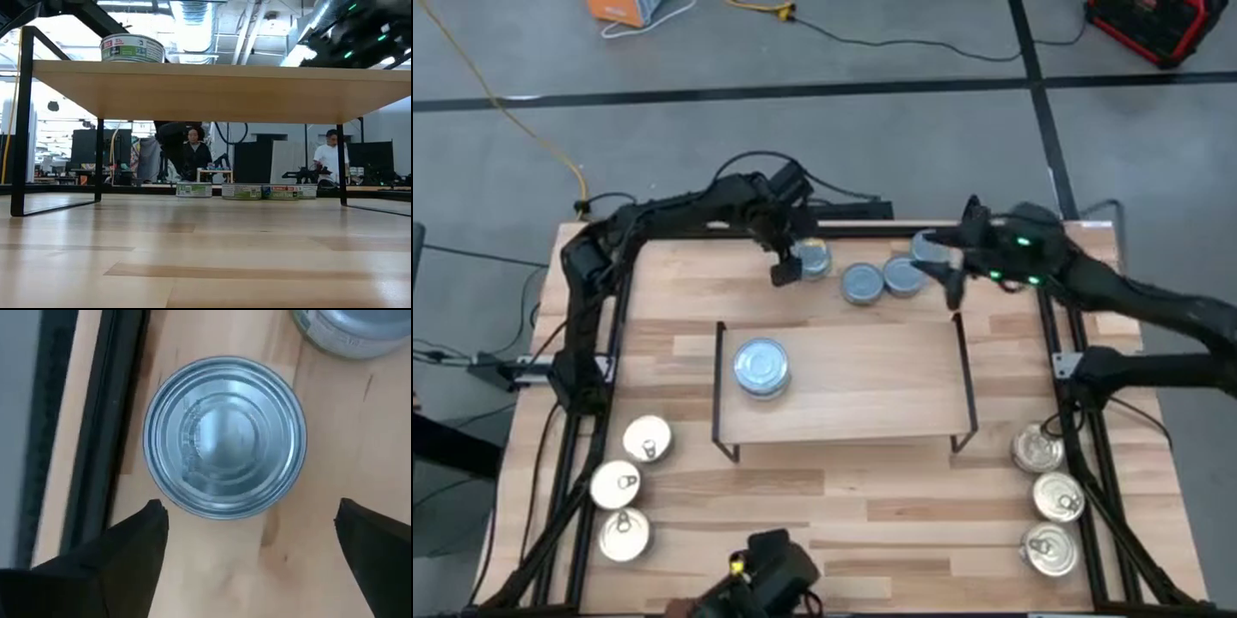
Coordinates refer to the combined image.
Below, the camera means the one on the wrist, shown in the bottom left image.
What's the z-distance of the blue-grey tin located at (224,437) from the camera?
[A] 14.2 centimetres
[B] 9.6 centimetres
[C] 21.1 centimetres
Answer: A
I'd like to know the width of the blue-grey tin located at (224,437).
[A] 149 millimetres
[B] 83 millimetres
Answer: B
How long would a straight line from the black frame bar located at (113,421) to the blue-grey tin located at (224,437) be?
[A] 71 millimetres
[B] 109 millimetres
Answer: A
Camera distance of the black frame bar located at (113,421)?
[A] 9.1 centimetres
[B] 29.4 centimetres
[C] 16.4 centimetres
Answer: C
